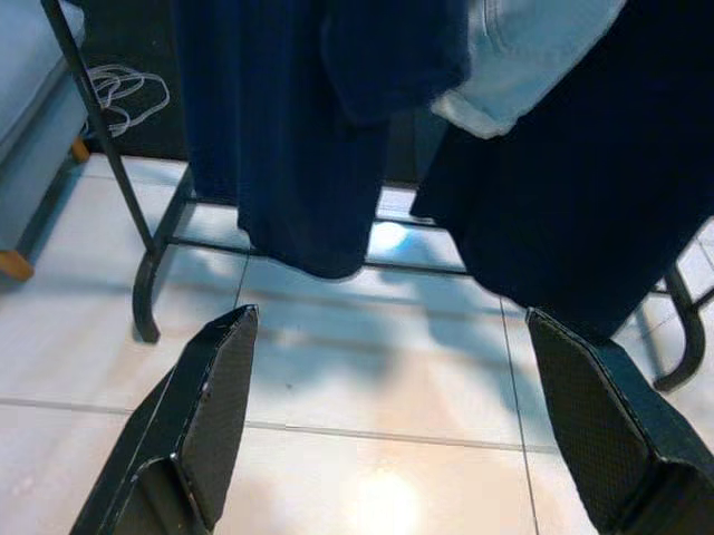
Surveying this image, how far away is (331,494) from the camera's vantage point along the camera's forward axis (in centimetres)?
71.8

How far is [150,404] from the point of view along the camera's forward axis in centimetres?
7.6

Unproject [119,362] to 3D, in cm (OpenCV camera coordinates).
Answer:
(-42.9, 19.0, 82.1)

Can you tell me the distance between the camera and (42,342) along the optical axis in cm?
83.3

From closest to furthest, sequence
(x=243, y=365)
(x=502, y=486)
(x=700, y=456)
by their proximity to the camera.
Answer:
(x=700, y=456) → (x=243, y=365) → (x=502, y=486)

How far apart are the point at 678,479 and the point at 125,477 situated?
3.15 inches

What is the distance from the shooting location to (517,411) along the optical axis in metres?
0.830

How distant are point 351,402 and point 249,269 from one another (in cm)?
36.0

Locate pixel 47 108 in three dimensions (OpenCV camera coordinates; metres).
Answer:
(-0.567, -0.280, 0.830)

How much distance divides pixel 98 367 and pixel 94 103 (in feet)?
1.608

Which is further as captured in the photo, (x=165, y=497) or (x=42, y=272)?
(x=42, y=272)

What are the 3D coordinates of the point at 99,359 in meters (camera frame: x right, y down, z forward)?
(-0.467, 0.184, 0.822)

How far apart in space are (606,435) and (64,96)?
1.067 m

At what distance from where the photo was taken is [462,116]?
41.5 cm

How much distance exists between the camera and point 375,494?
724 mm

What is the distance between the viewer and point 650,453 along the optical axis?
0.217 ft

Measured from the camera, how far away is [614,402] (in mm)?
75

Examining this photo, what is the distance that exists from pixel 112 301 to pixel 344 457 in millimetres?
548

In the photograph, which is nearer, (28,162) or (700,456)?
(700,456)

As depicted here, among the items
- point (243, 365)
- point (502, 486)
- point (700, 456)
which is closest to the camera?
point (700, 456)

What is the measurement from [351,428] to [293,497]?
0.143 metres

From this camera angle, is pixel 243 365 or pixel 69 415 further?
pixel 69 415

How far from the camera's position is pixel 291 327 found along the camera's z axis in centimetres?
88.3
